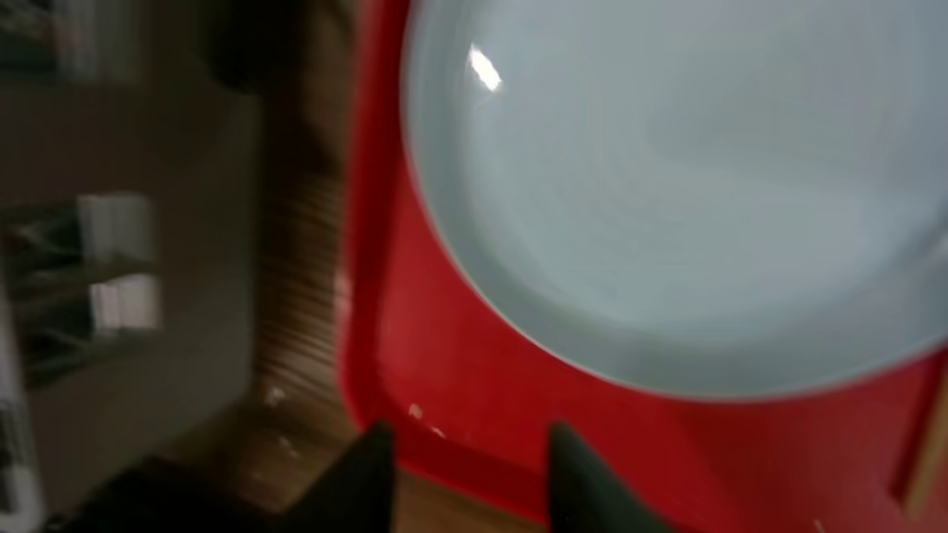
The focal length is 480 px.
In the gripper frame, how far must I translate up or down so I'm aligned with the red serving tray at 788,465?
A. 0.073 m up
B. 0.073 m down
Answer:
B.
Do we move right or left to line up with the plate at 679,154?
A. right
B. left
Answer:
A.
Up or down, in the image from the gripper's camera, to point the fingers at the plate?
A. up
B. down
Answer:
A.
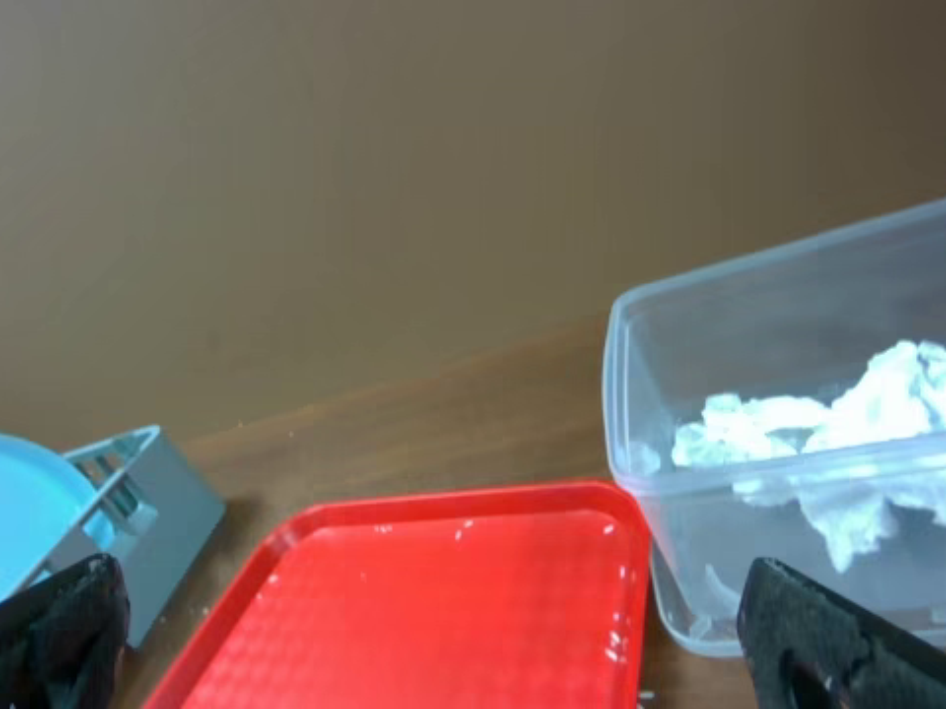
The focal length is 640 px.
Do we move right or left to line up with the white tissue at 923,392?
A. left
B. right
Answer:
B.
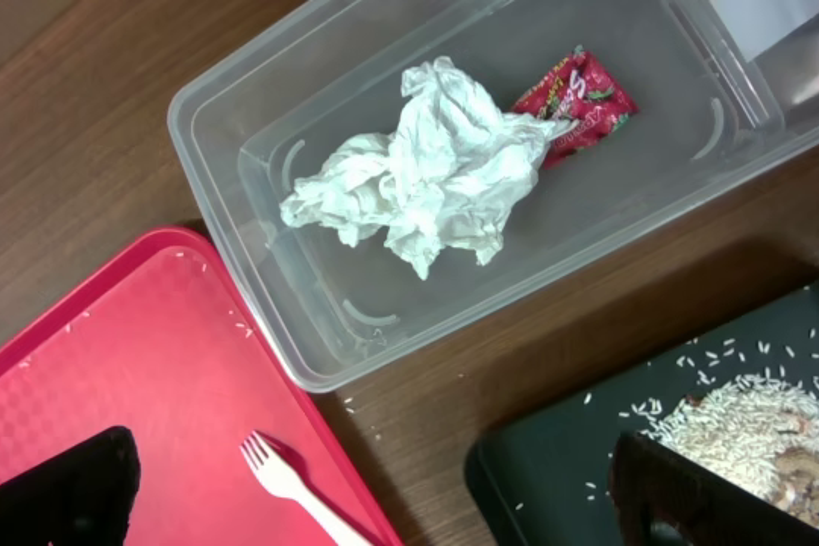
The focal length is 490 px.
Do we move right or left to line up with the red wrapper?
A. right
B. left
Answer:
A.
